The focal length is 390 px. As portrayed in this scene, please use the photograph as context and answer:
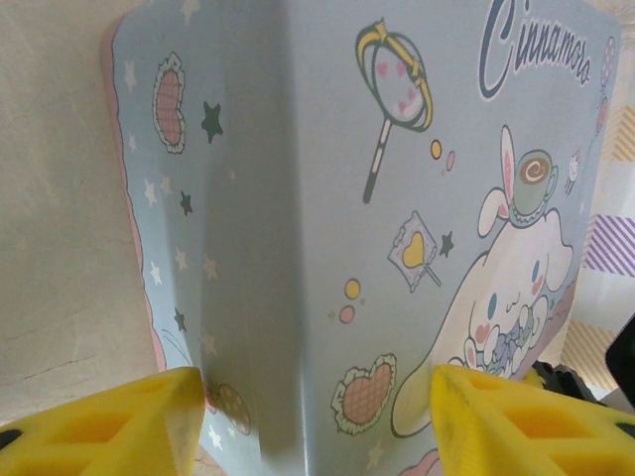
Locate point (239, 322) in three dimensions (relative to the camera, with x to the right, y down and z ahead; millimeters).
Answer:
(-13, 16, 72)

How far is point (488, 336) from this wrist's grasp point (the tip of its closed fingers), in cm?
5.5

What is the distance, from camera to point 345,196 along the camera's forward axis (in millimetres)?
61

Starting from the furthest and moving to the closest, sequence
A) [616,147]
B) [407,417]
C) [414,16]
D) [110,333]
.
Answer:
[616,147], [110,333], [407,417], [414,16]

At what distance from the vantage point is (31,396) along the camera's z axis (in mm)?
100

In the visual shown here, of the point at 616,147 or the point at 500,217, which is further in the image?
the point at 616,147

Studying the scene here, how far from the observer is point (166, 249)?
0.294 ft

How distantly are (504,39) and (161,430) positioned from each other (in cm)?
10.6

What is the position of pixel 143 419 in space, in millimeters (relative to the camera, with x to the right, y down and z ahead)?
(-29, 31, 66)

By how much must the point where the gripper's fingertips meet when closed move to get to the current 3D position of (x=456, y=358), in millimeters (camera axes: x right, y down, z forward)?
(37, -4, 7)

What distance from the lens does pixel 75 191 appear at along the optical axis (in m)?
0.098

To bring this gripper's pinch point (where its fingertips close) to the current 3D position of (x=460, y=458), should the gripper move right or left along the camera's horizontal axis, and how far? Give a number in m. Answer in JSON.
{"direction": "right", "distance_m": 0.029}

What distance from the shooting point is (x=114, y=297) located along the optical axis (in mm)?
110

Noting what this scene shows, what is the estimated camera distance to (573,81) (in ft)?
0.392

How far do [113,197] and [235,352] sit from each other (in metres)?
0.058

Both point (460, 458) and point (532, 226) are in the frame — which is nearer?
point (460, 458)

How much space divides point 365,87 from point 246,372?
2.19 inches

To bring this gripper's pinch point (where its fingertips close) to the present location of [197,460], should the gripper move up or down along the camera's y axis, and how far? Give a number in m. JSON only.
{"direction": "down", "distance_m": 0.046}

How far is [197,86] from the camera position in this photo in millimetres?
64

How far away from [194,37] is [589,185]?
163 mm

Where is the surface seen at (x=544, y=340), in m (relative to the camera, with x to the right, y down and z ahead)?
(0.096, 0.042, 0.160)

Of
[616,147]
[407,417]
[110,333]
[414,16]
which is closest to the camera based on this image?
[414,16]

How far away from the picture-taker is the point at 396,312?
0.075 metres

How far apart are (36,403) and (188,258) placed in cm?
6.3

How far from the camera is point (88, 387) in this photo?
11.0cm

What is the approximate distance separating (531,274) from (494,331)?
28mm

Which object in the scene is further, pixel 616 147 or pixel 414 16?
pixel 616 147
